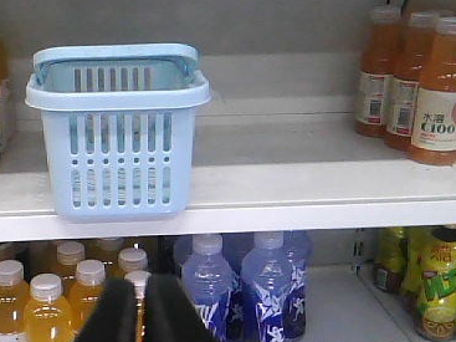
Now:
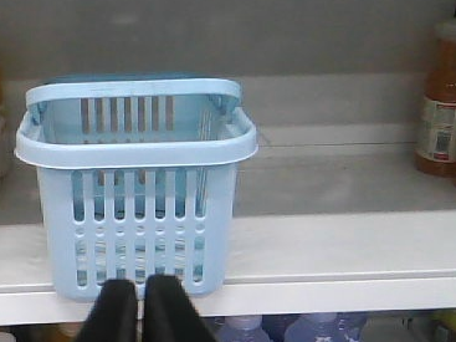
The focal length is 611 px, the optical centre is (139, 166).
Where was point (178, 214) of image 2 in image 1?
[150, 149]
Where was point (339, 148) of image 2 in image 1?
[293, 116]
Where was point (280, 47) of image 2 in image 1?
[241, 30]
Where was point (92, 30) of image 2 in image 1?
[83, 16]
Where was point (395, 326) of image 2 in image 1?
[345, 272]
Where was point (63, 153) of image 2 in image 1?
[62, 99]
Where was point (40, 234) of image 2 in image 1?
[41, 178]
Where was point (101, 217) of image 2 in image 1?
[91, 151]
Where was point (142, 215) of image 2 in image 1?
[122, 150]
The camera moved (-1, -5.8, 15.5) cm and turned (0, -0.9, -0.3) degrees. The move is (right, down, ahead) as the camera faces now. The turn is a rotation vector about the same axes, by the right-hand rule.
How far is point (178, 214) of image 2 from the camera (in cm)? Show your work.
Match in image 1: (150, 149)
Lens distortion: small
Without the rotation = (150, 149) rotated by (0, 0.9, 0.3) degrees = (160, 149)
Parallax in y = 149 - 214 = -65 px
Pixels from centre = 149 - 166 = -17 px
Depth = (focal length × move down - pixels from centre × move ahead) / parallax = (611 × (-5.8) - (-17) × 15.5) / (-65) = (-3543.8 - (-263.5)) / (-65) = -3280.3 / (-65) = 50.5 cm
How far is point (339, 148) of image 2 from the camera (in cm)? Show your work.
Match in image 1: (293, 116)
Lens distortion: small
Without the rotation = (293, 116) rotated by (0, 0.9, 0.3) degrees = (304, 117)
Parallax in x = 304 - 339 = -35 px
Pixels from centre = 304 - 139 = 165 px
Depth = (focal length × move right - pixels from centre × move ahead) / parallax = (611 × (-1) - 165 × 15.5) / (-35) = (-611 - 2557.5) / (-35) = -3168.5 / (-35) = 90.5 cm
